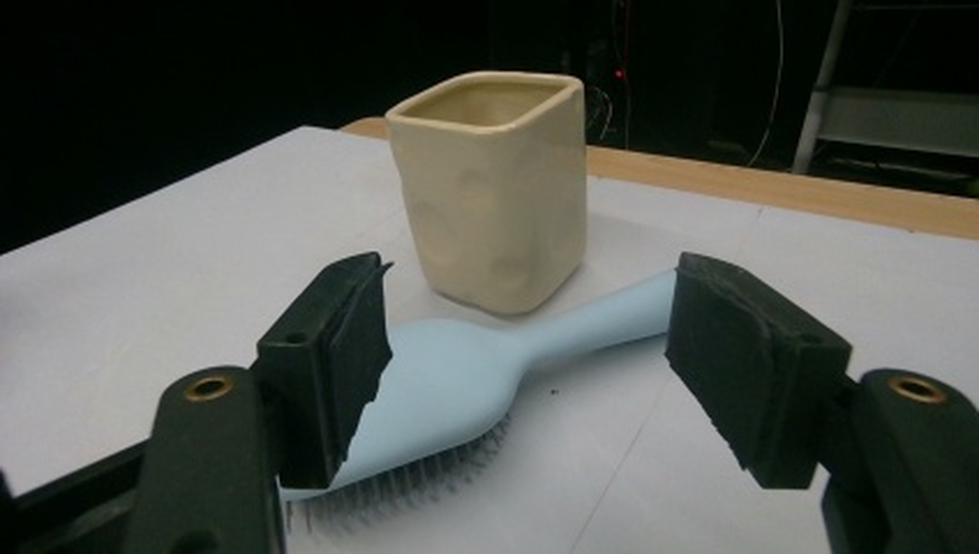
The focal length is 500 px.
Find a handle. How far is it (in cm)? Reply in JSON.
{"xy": [626, 317], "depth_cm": 22.9}
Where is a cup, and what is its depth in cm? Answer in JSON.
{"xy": [488, 132], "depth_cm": 20.8}
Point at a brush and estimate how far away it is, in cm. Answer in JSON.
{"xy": [460, 363], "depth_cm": 19.8}
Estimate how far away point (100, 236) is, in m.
0.422
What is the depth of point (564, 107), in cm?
23.2
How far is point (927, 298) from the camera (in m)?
0.247
